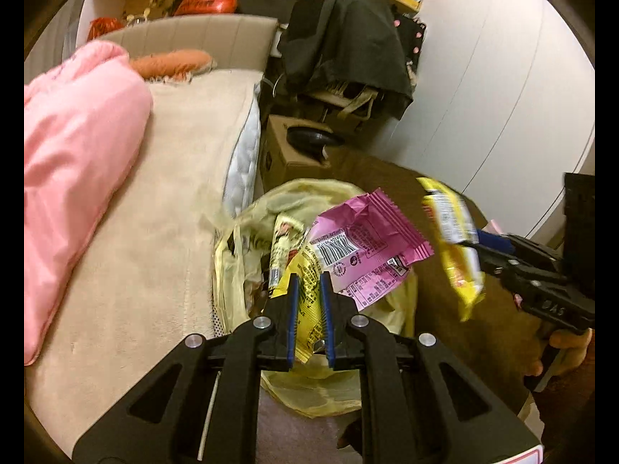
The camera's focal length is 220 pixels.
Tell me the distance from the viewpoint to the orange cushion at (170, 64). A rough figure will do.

57 centimeters

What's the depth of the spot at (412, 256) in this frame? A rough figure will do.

13 centimeters

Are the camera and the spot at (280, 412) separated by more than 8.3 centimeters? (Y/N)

Y

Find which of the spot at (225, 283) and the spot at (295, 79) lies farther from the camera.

The spot at (295, 79)

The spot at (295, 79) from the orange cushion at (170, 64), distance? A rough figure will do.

57 centimeters

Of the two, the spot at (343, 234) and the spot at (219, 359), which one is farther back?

The spot at (343, 234)

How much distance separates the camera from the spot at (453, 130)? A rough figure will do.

86 centimeters

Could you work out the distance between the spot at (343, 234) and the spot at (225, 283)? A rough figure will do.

11 centimeters

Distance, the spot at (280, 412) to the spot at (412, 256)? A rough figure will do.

19 centimeters

